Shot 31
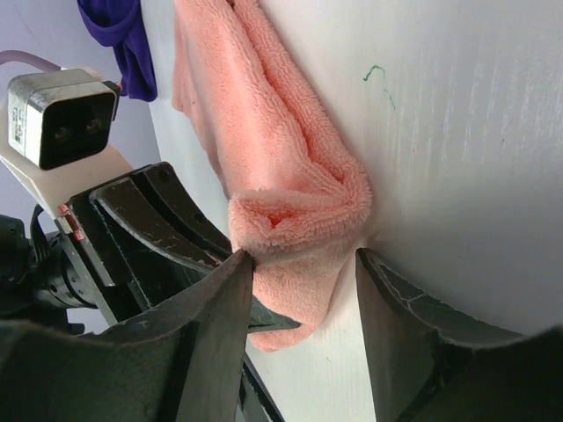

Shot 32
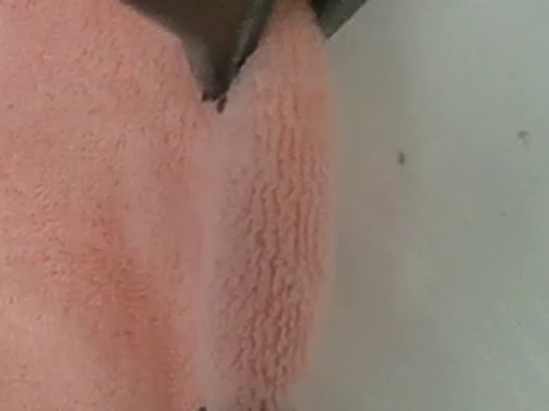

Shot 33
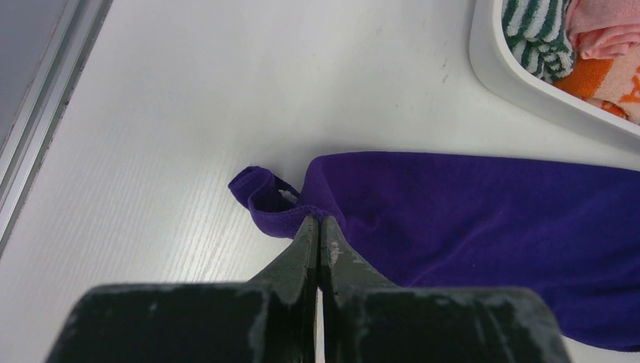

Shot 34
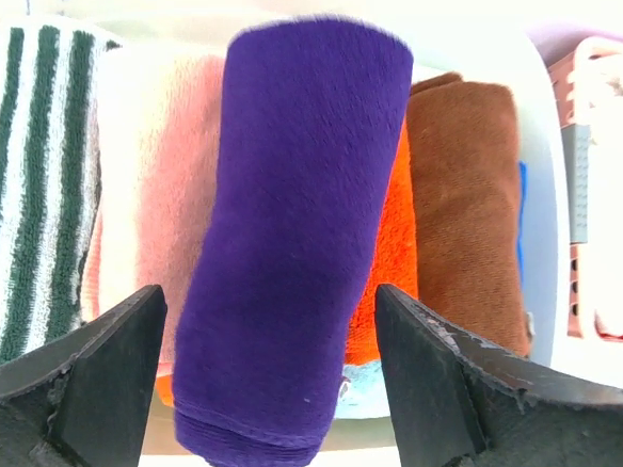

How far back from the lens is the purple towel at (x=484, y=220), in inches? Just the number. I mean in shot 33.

13.6

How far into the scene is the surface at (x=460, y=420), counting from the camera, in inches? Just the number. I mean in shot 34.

3.3

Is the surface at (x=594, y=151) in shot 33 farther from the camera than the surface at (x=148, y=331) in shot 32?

Yep.

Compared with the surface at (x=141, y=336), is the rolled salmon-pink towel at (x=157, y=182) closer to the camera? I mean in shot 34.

Nope.

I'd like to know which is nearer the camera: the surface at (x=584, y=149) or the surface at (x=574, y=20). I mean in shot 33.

surface at (x=574, y=20)

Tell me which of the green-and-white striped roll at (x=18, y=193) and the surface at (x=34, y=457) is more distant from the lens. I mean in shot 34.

green-and-white striped roll at (x=18, y=193)

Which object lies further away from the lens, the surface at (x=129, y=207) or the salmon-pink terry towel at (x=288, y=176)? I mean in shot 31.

surface at (x=129, y=207)

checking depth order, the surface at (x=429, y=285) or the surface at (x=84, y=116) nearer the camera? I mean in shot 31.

surface at (x=429, y=285)

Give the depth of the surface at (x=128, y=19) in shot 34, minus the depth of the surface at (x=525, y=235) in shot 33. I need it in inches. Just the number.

-3.6

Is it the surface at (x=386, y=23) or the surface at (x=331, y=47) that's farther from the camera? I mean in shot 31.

surface at (x=331, y=47)

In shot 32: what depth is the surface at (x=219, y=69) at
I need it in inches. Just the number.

5.0

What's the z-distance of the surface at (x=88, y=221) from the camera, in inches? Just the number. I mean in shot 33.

11.7

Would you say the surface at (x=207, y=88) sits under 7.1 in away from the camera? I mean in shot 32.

Yep.

